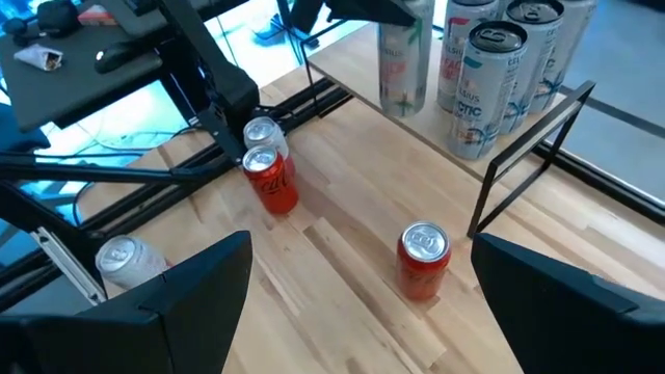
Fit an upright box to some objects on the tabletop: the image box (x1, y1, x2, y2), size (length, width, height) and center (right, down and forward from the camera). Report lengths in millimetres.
red soda can: [397, 221, 451, 300], [61, 57, 125], [116, 106, 441] mm

